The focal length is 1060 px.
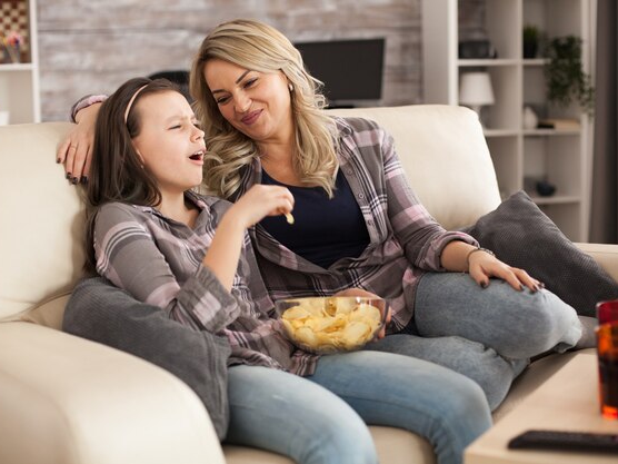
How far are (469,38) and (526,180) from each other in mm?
818

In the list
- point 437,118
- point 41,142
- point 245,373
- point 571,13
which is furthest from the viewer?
point 571,13

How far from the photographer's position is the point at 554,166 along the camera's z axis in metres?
5.58

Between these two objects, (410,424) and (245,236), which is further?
(245,236)

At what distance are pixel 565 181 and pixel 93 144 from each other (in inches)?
154

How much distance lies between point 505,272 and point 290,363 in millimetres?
456

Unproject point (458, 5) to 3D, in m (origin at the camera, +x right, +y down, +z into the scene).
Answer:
(0.79, -1.20, 5.58)

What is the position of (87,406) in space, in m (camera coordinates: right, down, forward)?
(-0.29, 0.23, 1.38)

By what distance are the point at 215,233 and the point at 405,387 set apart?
1.60ft

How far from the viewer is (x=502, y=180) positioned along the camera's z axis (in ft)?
17.9

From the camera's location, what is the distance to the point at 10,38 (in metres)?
4.75

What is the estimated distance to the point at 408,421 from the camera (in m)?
1.73

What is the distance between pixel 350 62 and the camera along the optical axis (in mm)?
5132

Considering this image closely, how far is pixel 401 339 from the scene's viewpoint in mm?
2073

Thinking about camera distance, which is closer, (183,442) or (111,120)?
(183,442)

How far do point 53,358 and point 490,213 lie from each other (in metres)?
1.21

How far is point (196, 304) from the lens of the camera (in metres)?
1.72

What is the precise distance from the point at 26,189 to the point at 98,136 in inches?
6.8

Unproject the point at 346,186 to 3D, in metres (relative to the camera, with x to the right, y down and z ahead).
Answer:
(0.08, -0.10, 2.29)

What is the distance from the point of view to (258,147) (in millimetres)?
2335

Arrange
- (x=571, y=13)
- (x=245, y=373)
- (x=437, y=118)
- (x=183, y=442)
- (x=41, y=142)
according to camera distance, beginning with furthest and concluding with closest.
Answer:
(x=571, y=13), (x=437, y=118), (x=41, y=142), (x=245, y=373), (x=183, y=442)

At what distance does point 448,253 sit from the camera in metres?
2.15

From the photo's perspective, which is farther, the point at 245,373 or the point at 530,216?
the point at 530,216
